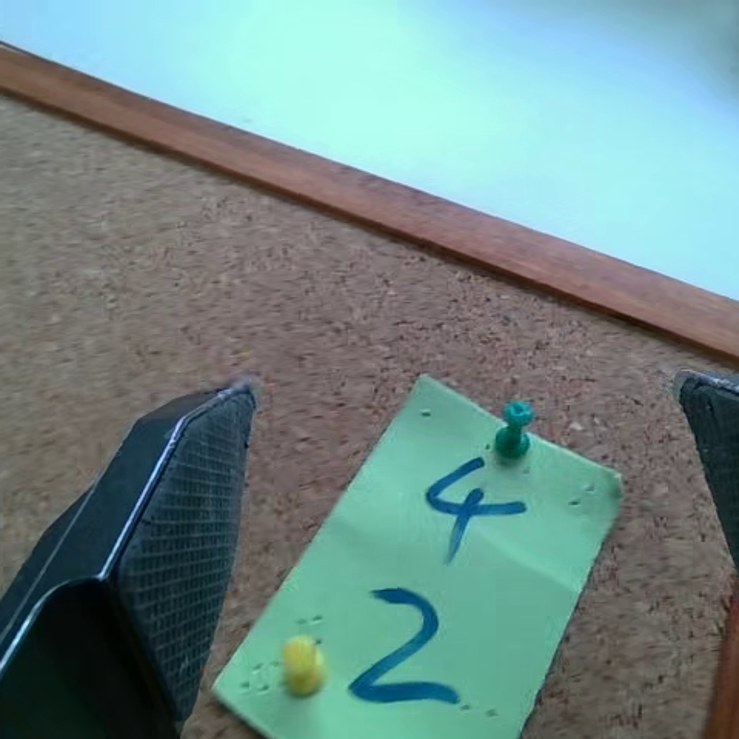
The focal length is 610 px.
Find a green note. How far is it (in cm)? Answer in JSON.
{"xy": [478, 604], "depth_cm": 11.7}
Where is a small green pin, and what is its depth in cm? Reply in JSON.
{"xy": [511, 445], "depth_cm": 13.3}
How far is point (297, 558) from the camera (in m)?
0.12
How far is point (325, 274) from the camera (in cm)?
16.3
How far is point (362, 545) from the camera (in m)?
0.12
